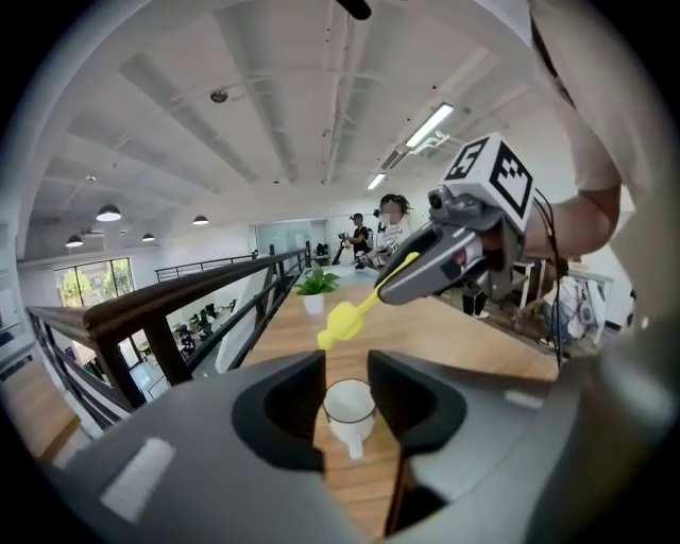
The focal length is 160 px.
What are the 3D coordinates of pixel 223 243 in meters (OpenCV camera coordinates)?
(-4.505, -1.070, 5.179)

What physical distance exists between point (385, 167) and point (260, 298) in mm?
3907

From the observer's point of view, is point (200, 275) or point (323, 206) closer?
point (200, 275)

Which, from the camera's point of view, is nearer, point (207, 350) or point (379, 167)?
point (207, 350)

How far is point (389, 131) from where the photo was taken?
268.7 cm

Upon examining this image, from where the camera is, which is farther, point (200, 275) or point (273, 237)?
point (273, 237)

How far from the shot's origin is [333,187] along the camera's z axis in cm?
544.0

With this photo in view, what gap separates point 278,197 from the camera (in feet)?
17.061

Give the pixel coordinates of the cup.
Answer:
(347, 409)

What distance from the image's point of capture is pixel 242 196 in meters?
4.896

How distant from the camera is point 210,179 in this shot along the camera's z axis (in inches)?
148.83

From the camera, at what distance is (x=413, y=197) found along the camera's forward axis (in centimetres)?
492.7

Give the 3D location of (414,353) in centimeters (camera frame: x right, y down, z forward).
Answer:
(19.3, 22.1, 39.3)

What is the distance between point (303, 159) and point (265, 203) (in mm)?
2198

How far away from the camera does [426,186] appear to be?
4.253 m

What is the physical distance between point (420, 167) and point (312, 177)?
3.555 metres

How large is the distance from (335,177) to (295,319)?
5688 millimetres

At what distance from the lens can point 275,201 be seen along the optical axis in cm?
522.0
